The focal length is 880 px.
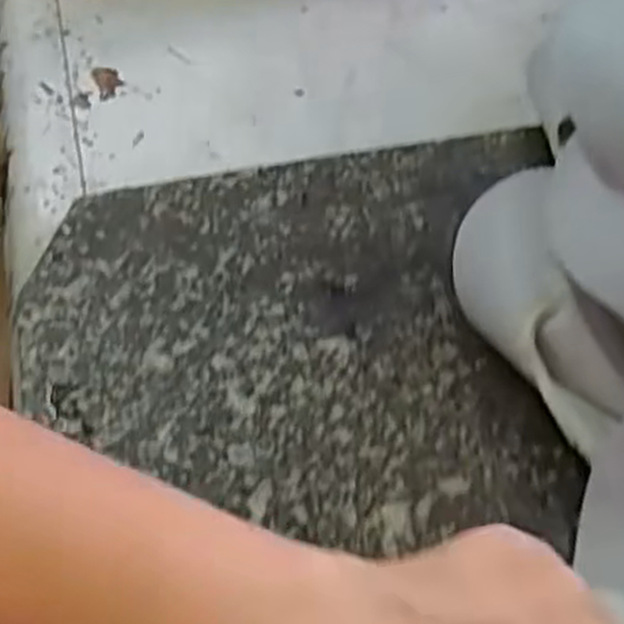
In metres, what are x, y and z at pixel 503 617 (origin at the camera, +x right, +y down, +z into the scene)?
(0.047, 0.073, 0.225)

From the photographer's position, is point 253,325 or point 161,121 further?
point 161,121

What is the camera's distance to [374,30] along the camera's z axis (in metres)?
0.592

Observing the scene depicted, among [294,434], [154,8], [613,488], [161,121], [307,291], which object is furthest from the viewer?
[154,8]

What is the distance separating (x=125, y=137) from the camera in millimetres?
519

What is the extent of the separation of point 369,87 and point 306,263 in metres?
0.170

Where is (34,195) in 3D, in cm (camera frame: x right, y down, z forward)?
(-15.6, -6.6, 48.7)

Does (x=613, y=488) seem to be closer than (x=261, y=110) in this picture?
Yes

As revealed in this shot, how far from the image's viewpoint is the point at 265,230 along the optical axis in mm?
459

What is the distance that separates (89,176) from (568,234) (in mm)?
272

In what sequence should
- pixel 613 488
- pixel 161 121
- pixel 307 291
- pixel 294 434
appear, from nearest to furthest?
pixel 613 488 < pixel 294 434 < pixel 307 291 < pixel 161 121

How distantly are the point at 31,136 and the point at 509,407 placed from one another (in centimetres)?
31.9

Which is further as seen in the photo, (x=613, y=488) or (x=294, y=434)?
(x=294, y=434)

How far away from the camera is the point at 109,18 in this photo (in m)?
0.580

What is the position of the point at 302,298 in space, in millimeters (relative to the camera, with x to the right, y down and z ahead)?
(-5, -8, 435)

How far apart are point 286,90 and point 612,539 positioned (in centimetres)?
33.1

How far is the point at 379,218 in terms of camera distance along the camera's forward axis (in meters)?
0.469

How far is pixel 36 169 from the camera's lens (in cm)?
50.0

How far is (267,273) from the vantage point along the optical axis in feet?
1.451

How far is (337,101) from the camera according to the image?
0.550 metres

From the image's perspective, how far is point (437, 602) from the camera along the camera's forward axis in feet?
0.743

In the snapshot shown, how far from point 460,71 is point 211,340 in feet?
0.909

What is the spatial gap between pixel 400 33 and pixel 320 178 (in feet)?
0.561
